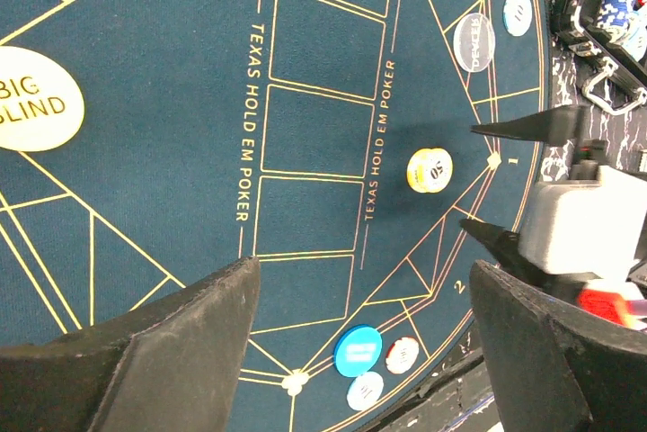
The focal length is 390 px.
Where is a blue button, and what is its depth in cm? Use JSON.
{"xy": [360, 344], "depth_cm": 35.9}
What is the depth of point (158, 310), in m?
0.092
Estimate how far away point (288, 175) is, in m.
0.287
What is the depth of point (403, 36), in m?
0.313
